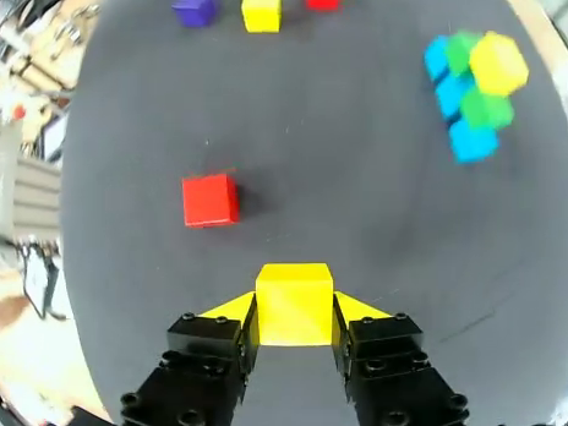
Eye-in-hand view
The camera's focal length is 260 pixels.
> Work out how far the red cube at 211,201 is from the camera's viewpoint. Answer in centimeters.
15.6 centimeters.
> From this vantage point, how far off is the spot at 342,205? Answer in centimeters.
18.4 centimeters.
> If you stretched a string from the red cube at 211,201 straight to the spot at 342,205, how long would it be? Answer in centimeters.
9.2 centimeters.
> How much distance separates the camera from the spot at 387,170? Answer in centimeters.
18.5 centimeters.
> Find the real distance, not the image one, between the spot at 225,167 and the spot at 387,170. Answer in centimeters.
12.2 centimeters.
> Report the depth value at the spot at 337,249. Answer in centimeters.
18.2 centimeters.
